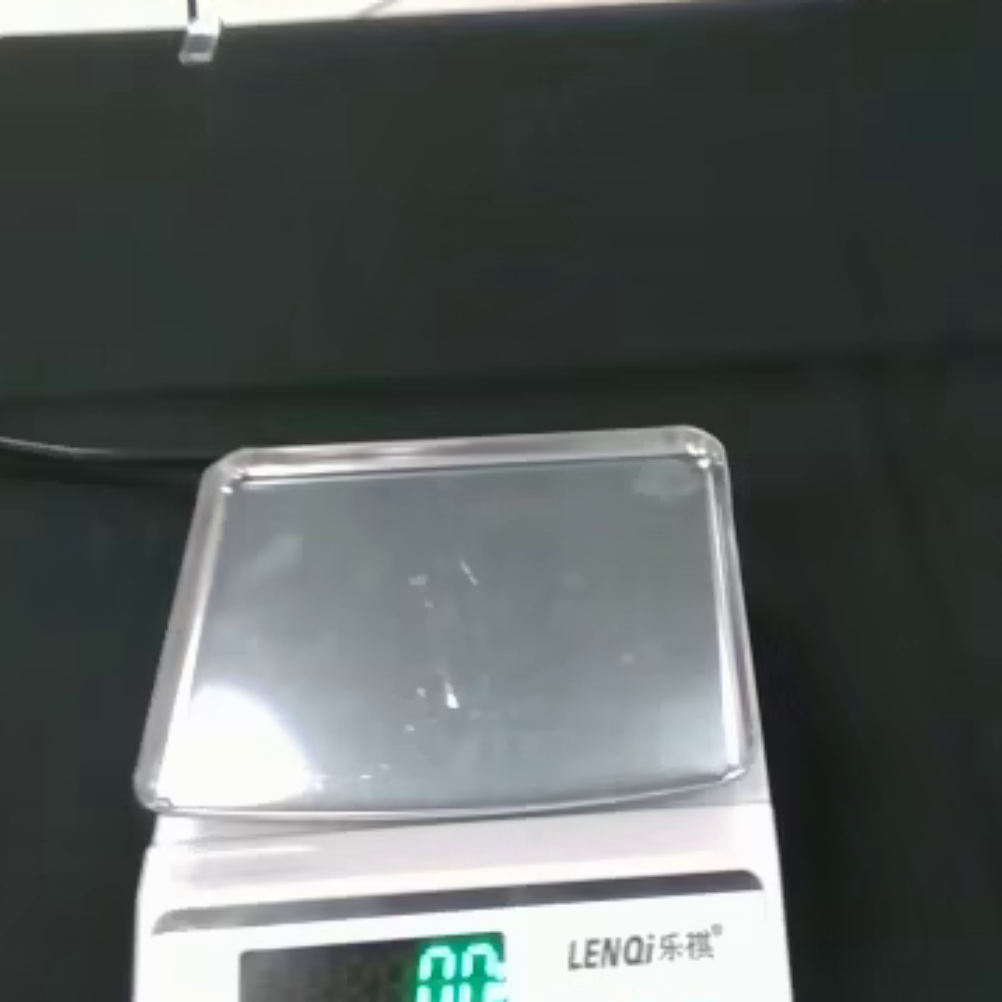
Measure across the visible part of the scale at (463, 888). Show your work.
Actual size ~ 18.2 cm
Edge pixels: (158, 815), (767, 783)
Size in pixels = sqrt((767 - 158)**2 + (815 - 783)**2) = 610 px
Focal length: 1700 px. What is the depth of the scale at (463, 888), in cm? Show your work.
Distance = focal length * actual size / size in pixels = 1700 * 18.2 / 610 = 50.7 cm
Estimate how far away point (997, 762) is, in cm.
58.9
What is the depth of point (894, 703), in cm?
60.9
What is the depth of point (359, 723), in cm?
53.0
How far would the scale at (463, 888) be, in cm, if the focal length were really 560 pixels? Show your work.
Distance = focal length * actual size / size in pixels = 560 * 18.2 / 610 = 16.7 cm
